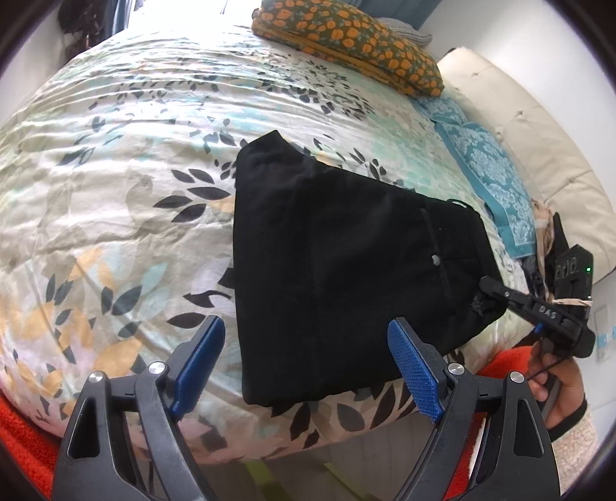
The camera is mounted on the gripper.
**Question:** In terms of distance to the camera, which is greater: pixel (x=249, y=411) or pixel (x=193, y=159)?
**Answer:** Pixel (x=193, y=159).

**Question:** In terms of distance to the camera, which is greater: pixel (x=270, y=350) or pixel (x=163, y=199)?
**Answer:** Pixel (x=163, y=199).

**Question:** In terms of distance to the camera, which is greater: pixel (x=259, y=306) or pixel (x=379, y=273)?
**Answer:** Pixel (x=379, y=273).

